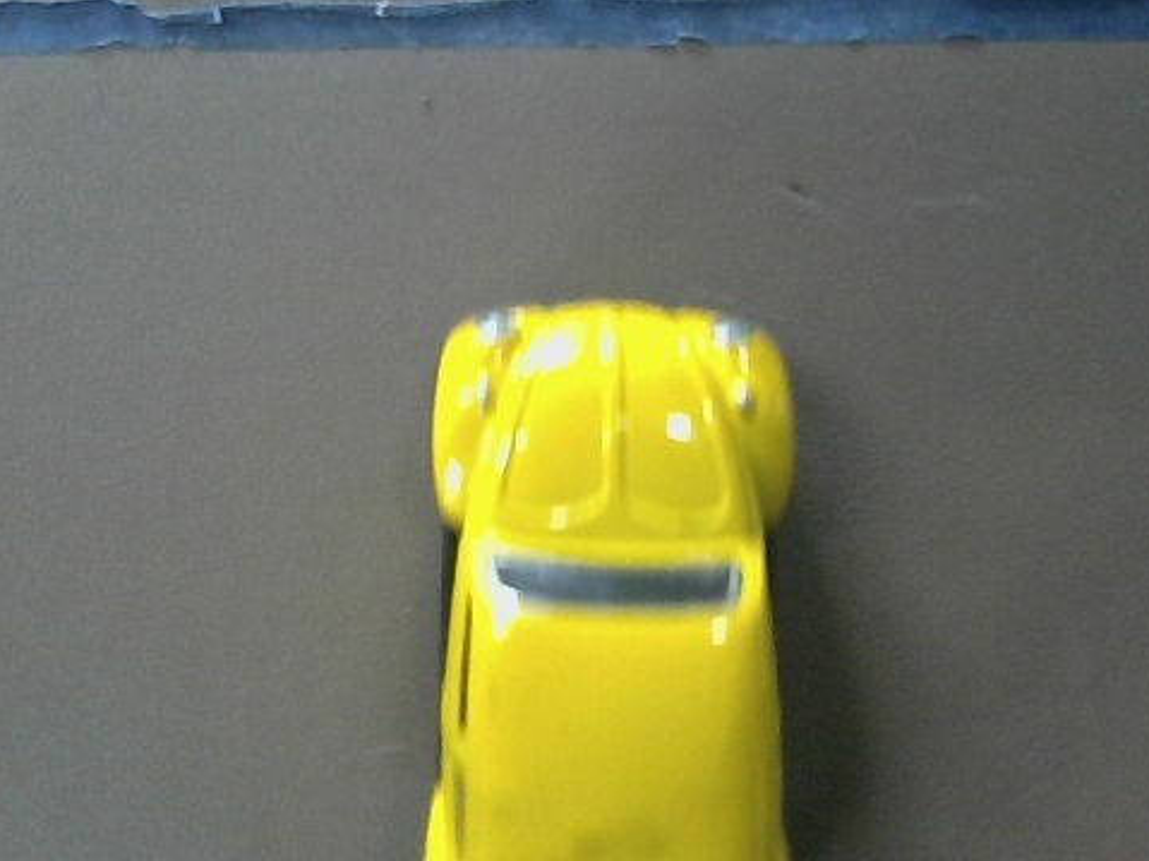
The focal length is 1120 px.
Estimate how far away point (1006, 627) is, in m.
0.160
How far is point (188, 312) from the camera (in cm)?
17.3
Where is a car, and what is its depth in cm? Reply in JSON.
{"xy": [612, 435], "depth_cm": 13.3}
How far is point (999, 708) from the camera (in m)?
0.158
